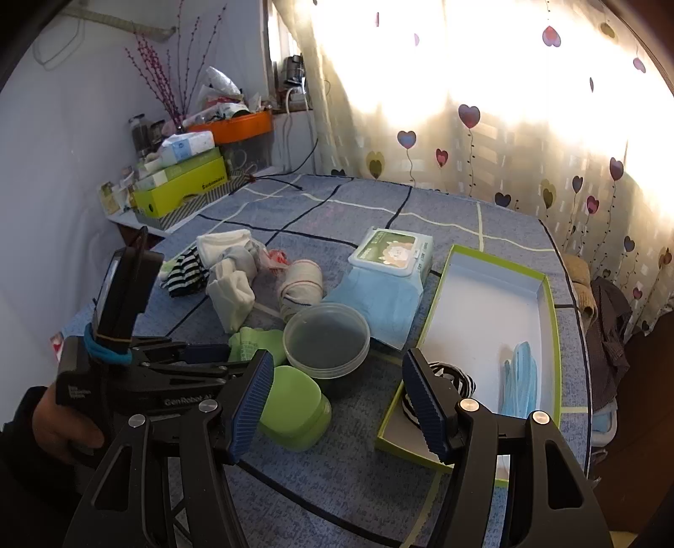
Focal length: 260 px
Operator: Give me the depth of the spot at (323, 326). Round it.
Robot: 21 cm.
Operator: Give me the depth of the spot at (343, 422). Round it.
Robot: 20 cm.
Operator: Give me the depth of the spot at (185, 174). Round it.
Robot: 58 cm.
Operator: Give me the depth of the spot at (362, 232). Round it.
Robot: 43 cm.
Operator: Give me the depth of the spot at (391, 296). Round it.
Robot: 23 cm.
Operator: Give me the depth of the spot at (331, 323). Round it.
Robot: 21 cm.
